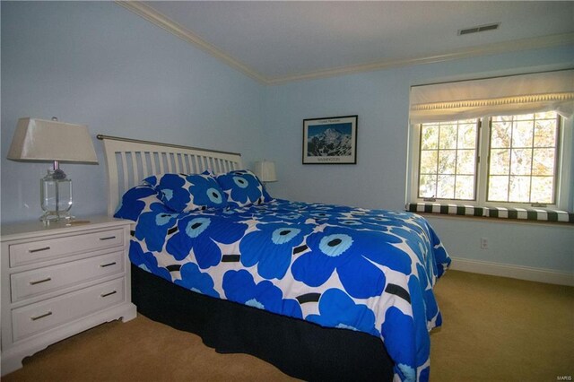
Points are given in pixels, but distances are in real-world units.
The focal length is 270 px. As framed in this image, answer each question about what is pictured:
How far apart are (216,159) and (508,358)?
2984mm

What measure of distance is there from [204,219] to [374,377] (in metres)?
1.26

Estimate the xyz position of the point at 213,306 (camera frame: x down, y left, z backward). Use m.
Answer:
(0.68, 0.44, -1.61)

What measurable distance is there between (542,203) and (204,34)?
3972 mm

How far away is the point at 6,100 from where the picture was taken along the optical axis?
1.64 metres

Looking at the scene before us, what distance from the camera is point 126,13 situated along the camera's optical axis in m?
2.26

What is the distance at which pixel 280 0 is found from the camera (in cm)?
219

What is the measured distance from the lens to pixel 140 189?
6.84 ft

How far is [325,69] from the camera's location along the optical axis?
3572mm

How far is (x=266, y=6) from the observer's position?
227cm

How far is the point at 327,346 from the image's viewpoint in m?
1.28

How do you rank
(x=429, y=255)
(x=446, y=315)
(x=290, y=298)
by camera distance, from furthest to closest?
(x=446, y=315) > (x=429, y=255) > (x=290, y=298)

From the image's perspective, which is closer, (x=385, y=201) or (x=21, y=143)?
(x=21, y=143)

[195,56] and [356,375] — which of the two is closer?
[356,375]

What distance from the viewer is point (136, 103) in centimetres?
237

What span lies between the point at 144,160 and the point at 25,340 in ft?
4.76

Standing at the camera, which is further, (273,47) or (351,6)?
(273,47)

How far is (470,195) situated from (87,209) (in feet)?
12.7

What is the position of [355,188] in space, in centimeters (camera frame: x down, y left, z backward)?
(-3, -90, -360)

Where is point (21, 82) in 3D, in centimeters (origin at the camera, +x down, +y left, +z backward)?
(-68, 165, -170)

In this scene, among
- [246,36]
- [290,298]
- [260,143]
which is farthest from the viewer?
[260,143]

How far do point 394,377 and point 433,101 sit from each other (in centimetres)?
302

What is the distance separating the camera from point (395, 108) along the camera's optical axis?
3.35m
